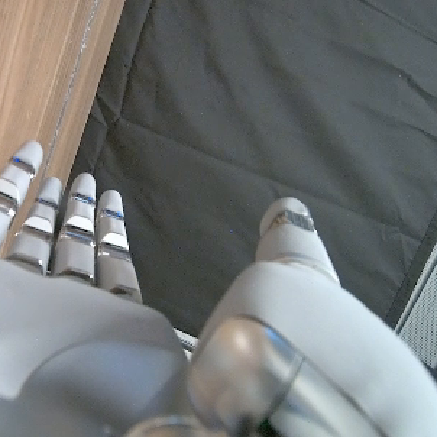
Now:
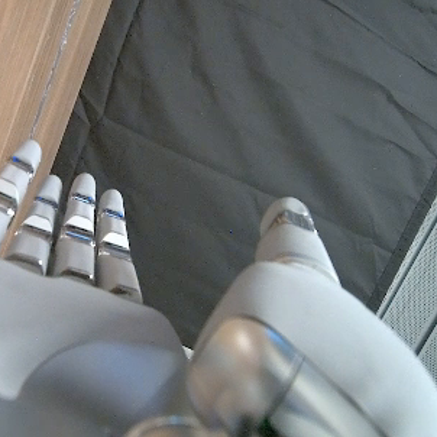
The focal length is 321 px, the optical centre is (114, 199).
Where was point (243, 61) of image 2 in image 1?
[258, 55]
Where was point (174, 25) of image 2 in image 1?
[187, 23]
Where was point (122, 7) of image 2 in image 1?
[134, 9]
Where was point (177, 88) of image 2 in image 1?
[192, 86]
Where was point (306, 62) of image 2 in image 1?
[322, 52]
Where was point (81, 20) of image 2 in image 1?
[98, 24]
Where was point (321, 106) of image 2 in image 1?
[340, 95]
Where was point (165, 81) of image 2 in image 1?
[180, 79]
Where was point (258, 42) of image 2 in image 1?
[272, 35]
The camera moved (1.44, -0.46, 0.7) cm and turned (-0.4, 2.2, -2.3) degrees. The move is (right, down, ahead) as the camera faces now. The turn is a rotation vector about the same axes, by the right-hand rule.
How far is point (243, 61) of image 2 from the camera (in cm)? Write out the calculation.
In image 1: (258, 55)
Lens distortion: small, but non-square pixels can throw off triangulation
Estimated depth ≈ 65.7 cm
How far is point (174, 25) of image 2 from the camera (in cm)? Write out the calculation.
In image 1: (187, 23)
Lens distortion: small, but non-square pixels can throw off triangulation
Estimated depth ≈ 64.0 cm
